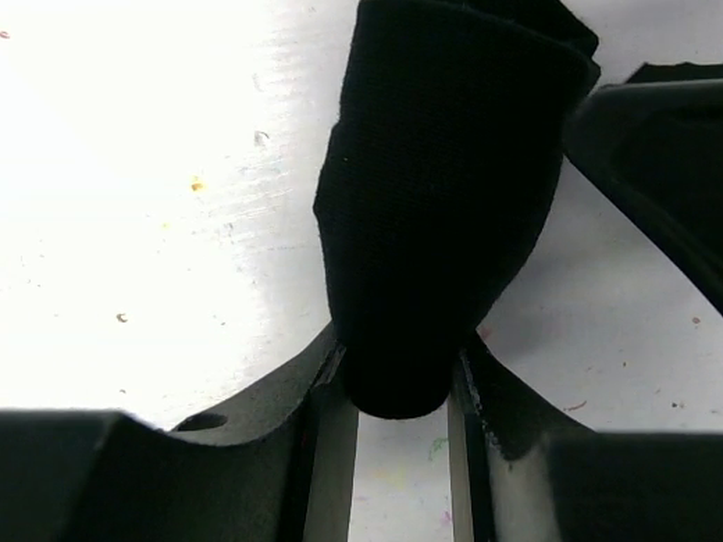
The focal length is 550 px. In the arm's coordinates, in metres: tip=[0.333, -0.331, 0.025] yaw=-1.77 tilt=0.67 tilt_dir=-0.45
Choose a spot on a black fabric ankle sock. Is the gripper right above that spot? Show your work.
Black fabric ankle sock: at (469, 64)
Spot straight below the gripper: (407, 323)
Error right in the image ~ 0.006 m
Error up in the image ~ 0.063 m
Image right, in the arm's axes = (cos(yaw), sin(yaw)) = (cos(-1.77), sin(-1.77)) = (-0.198, -0.980)
Image up, in the arm's axes = (-sin(yaw), cos(yaw)) = (0.980, -0.198)
Move = error right * image right + error up * image up = 0.006 * (-0.198, -0.980) + 0.063 * (0.980, -0.198) = (0.061, -0.018) m
New position = tip + move = (0.333, -0.331) + (0.061, -0.018) = (0.394, -0.349) m
Distance to move = sqrt(0.061**2 + (-0.018)**2) = 0.064 m
Lined up (within 0.02 m)? 0.064 >= 0.02, so no
